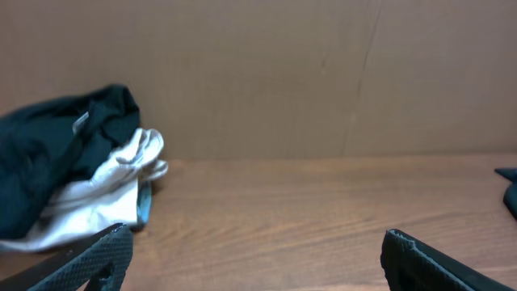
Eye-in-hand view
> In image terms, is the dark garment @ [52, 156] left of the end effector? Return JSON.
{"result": true}
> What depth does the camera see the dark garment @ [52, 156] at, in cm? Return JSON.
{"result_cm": 31.3}
